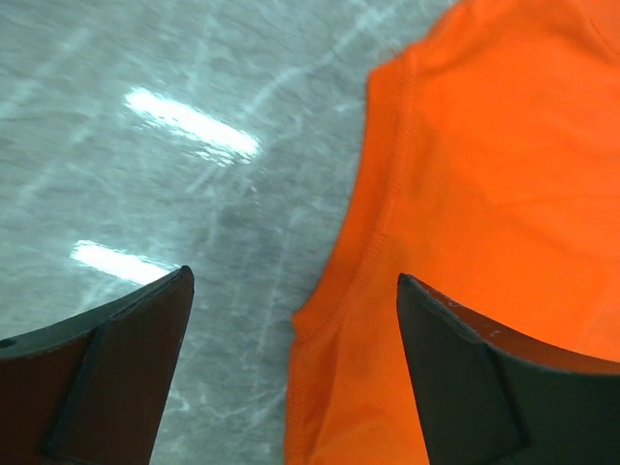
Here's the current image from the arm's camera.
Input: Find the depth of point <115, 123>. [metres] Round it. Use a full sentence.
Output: Relative to the camera, point <115, 123> sits at a depth of 0.22 m.
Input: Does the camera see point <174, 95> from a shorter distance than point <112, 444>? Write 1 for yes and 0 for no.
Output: 0
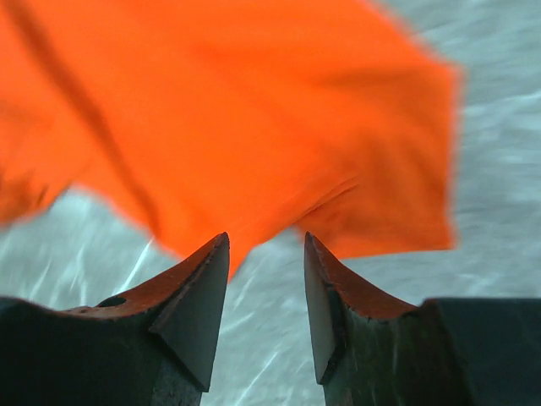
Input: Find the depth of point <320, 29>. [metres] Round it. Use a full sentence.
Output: Relative to the camera, point <320, 29> sits at a depth of 0.20 m.
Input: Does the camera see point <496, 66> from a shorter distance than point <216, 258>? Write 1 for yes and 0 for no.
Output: 0
